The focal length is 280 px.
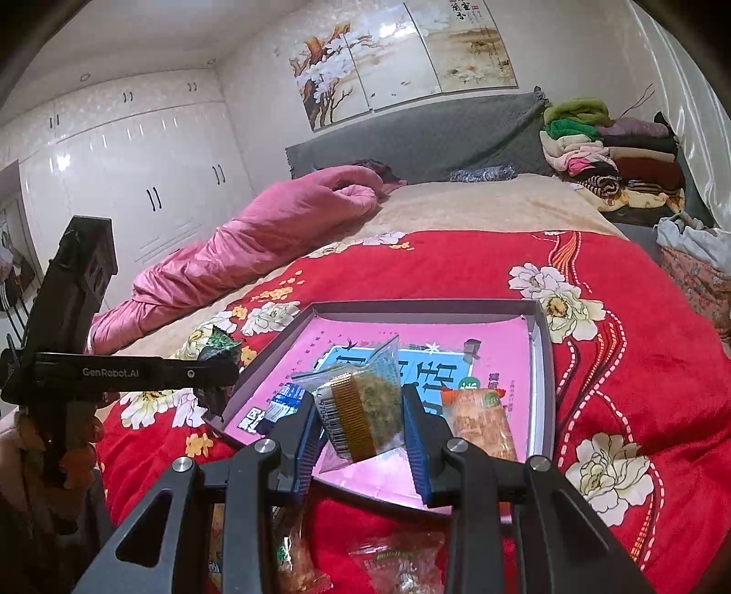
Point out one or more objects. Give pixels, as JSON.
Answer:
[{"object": "clear-wrapped round cake", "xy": [366, 411]}]

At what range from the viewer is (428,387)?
0.811 ft

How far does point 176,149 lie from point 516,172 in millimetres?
2914

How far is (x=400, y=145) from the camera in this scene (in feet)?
5.855

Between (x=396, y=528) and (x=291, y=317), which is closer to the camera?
(x=396, y=528)

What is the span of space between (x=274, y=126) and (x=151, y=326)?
2.492m

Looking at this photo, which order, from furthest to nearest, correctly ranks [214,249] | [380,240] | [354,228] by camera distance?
[354,228] → [214,249] → [380,240]

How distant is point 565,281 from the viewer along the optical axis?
335mm

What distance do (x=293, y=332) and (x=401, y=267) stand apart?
238 mm

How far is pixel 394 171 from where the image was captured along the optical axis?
1.880 m

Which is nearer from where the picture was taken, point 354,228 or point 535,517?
point 535,517

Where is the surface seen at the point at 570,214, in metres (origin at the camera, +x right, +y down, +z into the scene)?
(0.568, -0.286, 0.572)

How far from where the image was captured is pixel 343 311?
38.8 cm

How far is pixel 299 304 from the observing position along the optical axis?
453mm

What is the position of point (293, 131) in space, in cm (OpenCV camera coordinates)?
(-65.5, -180.2, 218.8)

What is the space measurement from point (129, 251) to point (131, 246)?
0.160 feet

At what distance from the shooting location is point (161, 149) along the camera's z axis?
173.0 cm

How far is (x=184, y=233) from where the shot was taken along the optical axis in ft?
6.879
